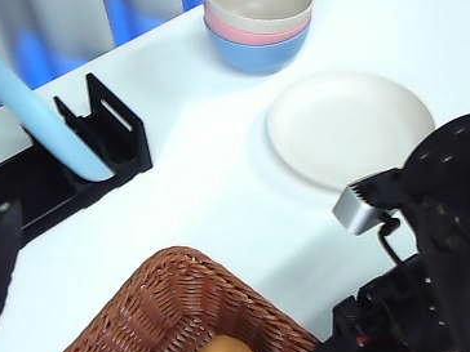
Report the distance the basket at <149, 335> lies ahead of the fingertips along the gripper's heading. Answer in centimetres. Roughly is fine. Answer: 29 cm from the fingertips.
In the image, to point at the basket at <149, 335>, up or down for the end effector? Answer: I'd say down.
How much lateral travel brings the tool tip in line with the basket at <149, 335> (centimetres)? Roughly is fine. Answer: Close to 6 cm to the left.
